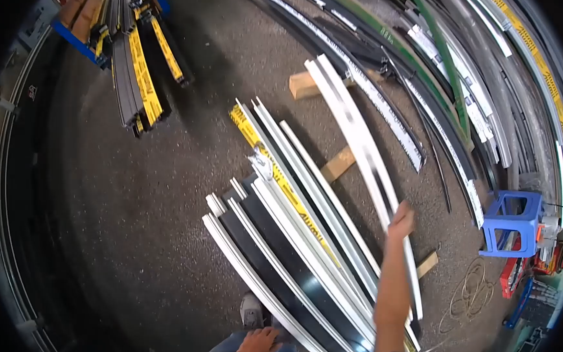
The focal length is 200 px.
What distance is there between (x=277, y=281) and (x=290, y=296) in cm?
8.2

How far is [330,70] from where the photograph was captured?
0.670 meters

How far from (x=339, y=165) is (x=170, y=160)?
0.755 metres

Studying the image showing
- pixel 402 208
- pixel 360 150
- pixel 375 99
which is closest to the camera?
pixel 402 208

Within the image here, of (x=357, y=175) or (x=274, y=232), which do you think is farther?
(x=357, y=175)

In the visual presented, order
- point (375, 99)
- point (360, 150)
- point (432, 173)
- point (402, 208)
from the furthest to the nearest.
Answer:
point (432, 173)
point (375, 99)
point (360, 150)
point (402, 208)

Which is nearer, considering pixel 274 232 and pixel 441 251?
pixel 274 232

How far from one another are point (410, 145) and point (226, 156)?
76.8 centimetres

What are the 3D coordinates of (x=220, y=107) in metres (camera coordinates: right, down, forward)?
(-0.280, -0.317, 0.854)

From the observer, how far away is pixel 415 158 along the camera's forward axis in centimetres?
68.6

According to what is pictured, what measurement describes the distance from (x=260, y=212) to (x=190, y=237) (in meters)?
0.366

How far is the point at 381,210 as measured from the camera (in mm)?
652

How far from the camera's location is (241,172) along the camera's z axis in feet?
2.683

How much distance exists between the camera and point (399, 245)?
17.54 inches

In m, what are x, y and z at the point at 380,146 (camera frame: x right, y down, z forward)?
(0.458, -0.141, 0.838)

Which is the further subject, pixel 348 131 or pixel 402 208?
pixel 348 131

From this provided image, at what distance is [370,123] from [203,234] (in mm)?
903

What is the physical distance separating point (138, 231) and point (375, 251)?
1.160 meters

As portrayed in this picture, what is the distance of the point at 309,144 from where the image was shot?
826 millimetres

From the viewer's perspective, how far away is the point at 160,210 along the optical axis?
2.619 ft

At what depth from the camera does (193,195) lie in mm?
805

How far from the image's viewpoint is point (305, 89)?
2.538 ft

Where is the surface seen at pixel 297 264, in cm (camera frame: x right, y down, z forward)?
(5.8, 32.0, 67.5)
